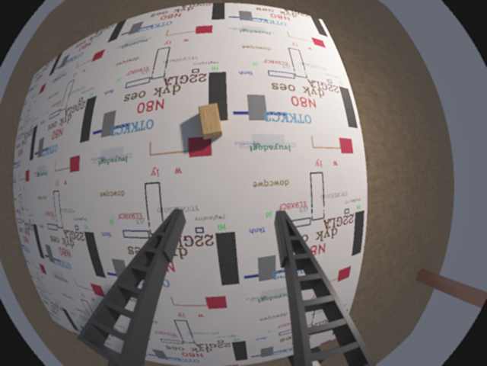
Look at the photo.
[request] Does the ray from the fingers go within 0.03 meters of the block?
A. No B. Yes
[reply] A
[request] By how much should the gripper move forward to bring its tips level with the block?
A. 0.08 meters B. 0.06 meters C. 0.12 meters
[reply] C
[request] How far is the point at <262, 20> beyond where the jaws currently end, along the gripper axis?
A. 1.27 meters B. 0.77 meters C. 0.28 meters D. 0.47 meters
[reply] C
